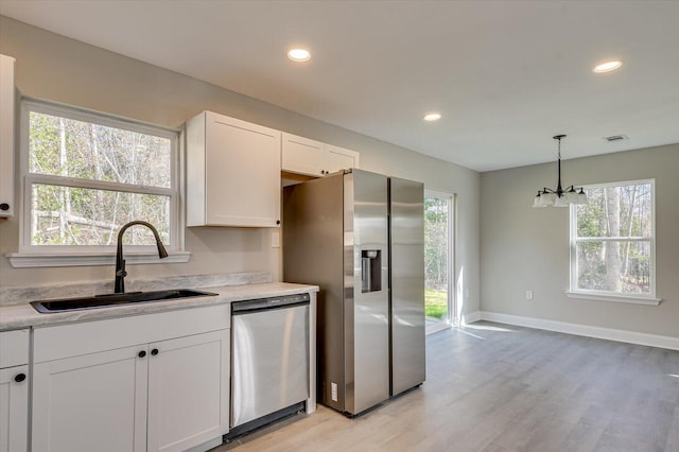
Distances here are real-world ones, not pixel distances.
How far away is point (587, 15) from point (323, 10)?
4.62 ft

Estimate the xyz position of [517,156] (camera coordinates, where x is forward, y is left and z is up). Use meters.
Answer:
(5.18, -2.48, 0.97)

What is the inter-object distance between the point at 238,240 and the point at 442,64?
6.58 feet

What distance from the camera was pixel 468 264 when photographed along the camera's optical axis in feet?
19.5

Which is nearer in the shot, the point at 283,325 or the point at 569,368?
the point at 283,325

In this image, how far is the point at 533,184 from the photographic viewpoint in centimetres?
567

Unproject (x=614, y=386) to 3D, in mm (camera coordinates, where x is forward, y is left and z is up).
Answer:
(3307, -2450, -1431)

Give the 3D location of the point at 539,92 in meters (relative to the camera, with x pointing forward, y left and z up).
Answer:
(3.00, -1.62, 1.08)

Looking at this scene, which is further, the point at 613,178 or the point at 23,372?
the point at 613,178

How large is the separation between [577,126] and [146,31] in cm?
397

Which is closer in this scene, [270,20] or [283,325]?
[270,20]

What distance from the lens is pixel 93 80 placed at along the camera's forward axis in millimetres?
2328

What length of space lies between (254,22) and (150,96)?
985mm

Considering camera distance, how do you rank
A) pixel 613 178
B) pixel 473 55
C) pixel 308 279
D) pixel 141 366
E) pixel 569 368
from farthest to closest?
pixel 613 178, pixel 569 368, pixel 308 279, pixel 473 55, pixel 141 366

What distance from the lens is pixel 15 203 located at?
6.73 ft

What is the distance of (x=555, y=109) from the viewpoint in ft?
11.1

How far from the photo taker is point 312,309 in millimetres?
2799

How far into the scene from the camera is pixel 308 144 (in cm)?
317

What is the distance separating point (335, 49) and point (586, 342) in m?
4.80

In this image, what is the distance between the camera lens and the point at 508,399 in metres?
3.05

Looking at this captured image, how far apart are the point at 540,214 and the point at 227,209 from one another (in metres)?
4.85

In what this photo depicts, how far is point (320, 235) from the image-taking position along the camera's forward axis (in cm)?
297

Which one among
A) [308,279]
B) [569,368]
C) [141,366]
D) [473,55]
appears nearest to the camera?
[141,366]
